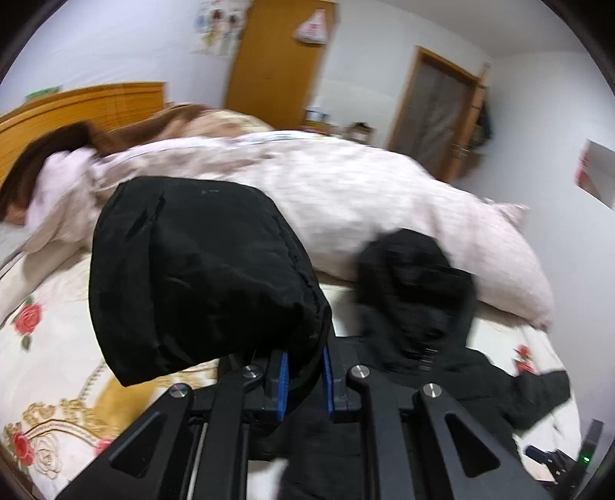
Estimate how far the point at <292, 278> lies from the point at <379, 235> in the physical scene. Give it in millimetres.
429 mm
What's the distance from my viewpoint to the point at <292, 278>, in millimetres?
91 mm
From the camera's viewpoint, is the point at <437, 383> closer in than the point at <379, 235>?
yes
From where this photo was taken, how far away is the point at <397, 109>, in millimetres?
2083 mm
In three-dimensional space, how far apart are the point at <397, 109> and the point at <412, 200>, in millimetres?
2352 mm
So how far away from us is the point at <412, 200> in this picture, in millimetres?
522 mm
What is the Euclidean distance between the point at <441, 174> and the point at <437, 383>, in millimetres?
2918 mm
